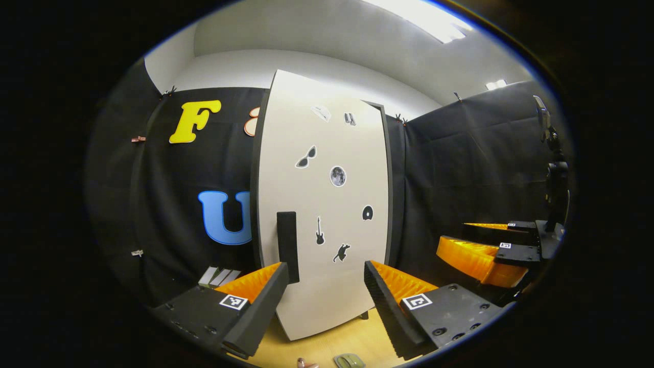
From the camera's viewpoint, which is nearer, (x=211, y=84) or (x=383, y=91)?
(x=211, y=84)

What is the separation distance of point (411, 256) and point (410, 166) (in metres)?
0.795

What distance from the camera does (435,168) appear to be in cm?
97.1

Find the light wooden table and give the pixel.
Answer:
(347, 343)

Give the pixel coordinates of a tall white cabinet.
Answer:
[327,204]

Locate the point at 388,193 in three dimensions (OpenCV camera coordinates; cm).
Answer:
(18.8, 2.7, 46.4)

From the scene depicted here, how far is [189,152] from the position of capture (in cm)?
62.7

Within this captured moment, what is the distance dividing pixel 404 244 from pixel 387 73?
219.0 cm

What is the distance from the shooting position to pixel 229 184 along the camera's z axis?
2.331ft

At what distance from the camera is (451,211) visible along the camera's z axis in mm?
799

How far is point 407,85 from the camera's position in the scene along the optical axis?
1.586m

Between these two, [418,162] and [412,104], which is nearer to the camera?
[418,162]

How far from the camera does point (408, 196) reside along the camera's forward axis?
1.147 m

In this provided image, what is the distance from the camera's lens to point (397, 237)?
1.081 meters

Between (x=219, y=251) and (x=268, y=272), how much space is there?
77.0 cm

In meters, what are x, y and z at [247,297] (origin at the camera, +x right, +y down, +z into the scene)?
(-0.052, 0.084, 0.075)

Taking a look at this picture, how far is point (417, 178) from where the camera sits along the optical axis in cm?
109.9

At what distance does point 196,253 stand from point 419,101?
2.687 meters

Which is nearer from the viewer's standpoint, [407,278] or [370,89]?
[407,278]
